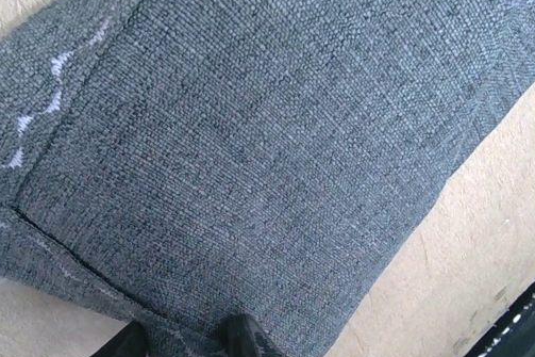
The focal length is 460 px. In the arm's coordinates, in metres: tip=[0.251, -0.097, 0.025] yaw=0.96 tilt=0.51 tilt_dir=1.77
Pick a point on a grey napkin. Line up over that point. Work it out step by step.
Grey napkin: at (190, 152)
Going straight down, the gripper lands at: (188, 314)
Offset right in the image ≈ 0.004 m
Offset up in the image ≈ 0.054 m
Image right, in the arm's axes = (cos(yaw), sin(yaw)) = (cos(0.96), sin(0.96)) = (0.574, 0.819)
Image up, in the arm's axes = (-sin(yaw), cos(yaw)) = (-0.819, 0.574)
Move = offset right × image right + offset up × image up = 0.004 × (0.574, 0.819) + 0.054 × (-0.819, 0.574) = (-0.042, 0.034) m
Goal = tip + move = (0.251, -0.097) + (-0.042, 0.034) = (0.209, -0.063) m
Distance to move = √((-0.042)² + 0.034²) = 0.054 m
Lined up before moving (within 0.02 m)? 0.054 ≥ 0.02, so no
